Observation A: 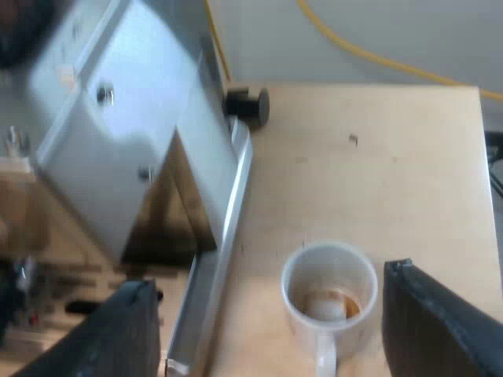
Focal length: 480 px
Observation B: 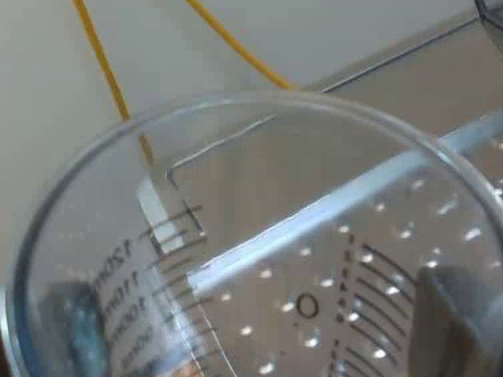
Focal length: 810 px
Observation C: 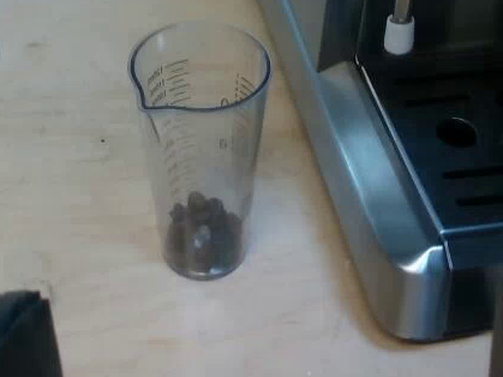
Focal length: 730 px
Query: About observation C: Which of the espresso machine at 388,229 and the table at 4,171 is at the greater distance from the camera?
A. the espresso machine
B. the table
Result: B
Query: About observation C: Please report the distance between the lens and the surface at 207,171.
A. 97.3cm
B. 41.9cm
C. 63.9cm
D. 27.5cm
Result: D
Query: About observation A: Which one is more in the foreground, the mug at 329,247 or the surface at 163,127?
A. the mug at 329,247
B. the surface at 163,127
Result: B
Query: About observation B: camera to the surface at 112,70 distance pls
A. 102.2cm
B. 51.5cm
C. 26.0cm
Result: A
